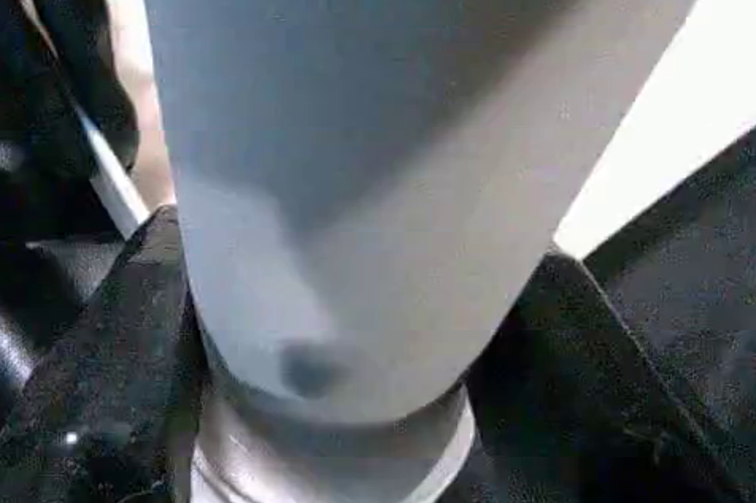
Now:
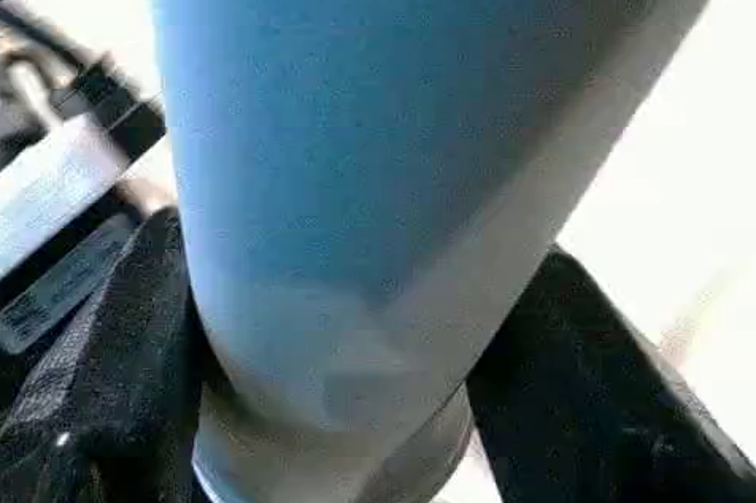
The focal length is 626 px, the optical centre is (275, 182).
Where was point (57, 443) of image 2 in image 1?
on the gripper
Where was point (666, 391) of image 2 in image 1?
on the gripper
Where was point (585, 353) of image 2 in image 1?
on the gripper
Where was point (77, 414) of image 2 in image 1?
on the gripper
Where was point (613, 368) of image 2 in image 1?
on the gripper
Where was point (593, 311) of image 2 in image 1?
on the gripper
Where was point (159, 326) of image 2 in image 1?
on the gripper
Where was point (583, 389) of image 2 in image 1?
on the gripper
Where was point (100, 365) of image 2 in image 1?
on the gripper
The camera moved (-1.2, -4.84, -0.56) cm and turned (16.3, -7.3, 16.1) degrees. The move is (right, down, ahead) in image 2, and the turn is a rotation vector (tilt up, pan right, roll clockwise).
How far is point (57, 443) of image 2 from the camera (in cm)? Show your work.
Same point in image 1: it moves with the camera, so can't triangulate
Depth ~ 5.9 cm
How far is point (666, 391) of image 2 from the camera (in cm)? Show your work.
Same point in image 1: it moves with the camera, so can't triangulate
Depth ~ 6.4 cm
